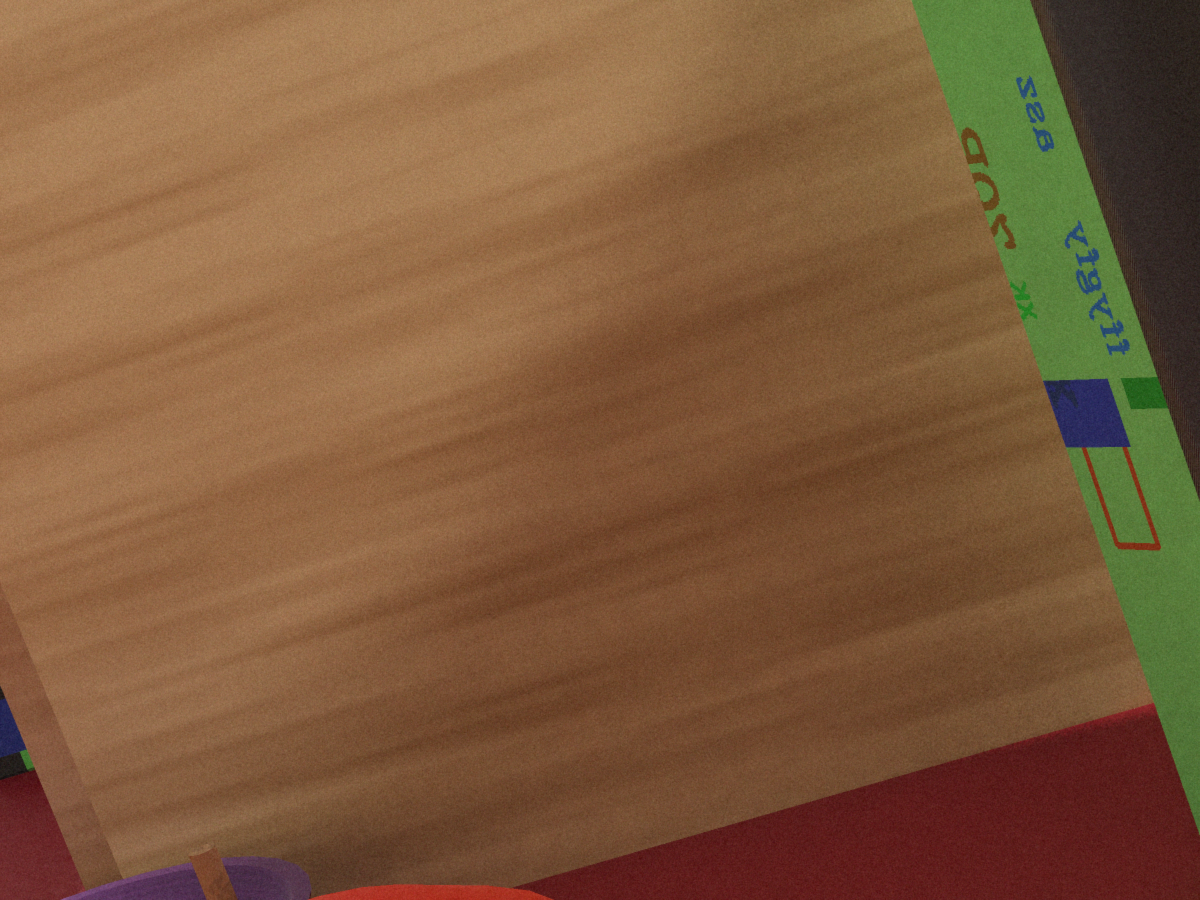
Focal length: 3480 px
Prompt: What is the distance between the camera and pixel (x=374, y=715) in millimetres? Leave out the unit.
Response: 551

Prompt: Could you check which is nearer to the camera, pixel (x=1118, y=100) or pixel (x=585, y=683)?
Response: pixel (x=1118, y=100)

Prompt: how far apart pixel (x=374, y=715) and pixel (x=281, y=885)
Give it in millimetres. Leave out the unit.
Response: 33

Prompt: Between pixel (x=29, y=383) and pixel (x=985, y=95), which is further from where the shot was taken?
Response: pixel (x=29, y=383)

Prompt: Range to pixel (x=281, y=885) in millimetres? Leave out the unit.
Response: 532

Prompt: Need depth of pixel (x=1084, y=683) from the camera. Give it in millimetres. Leave out the unit.
Response: 530

